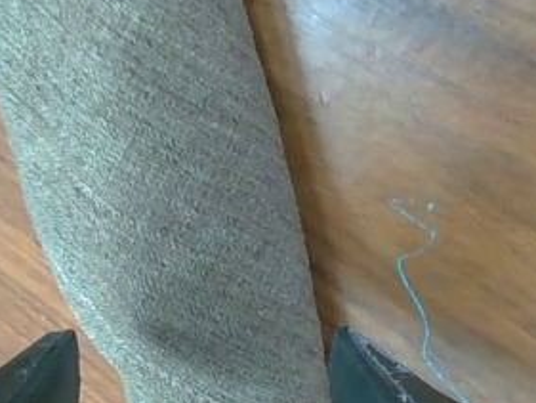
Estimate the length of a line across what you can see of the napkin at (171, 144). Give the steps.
Real size ≈ 5.8 cm
Edges: (23, 187), (276, 114)
Apparent size = √((276 − 23)² + (187 − 114)²) = 263 px
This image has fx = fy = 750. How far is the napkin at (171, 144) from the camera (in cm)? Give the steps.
Distance = focal length × real size ÷ apparent size = 750 × 5.8 ÷ 263 = 16.5 cm
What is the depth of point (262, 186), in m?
0.160
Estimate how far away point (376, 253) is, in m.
0.171
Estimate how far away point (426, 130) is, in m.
0.155
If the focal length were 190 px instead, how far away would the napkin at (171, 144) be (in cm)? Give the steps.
Distance = focal length × real size ÷ apparent size = 190 × 5.8 ÷ 263 = 4.2 cm
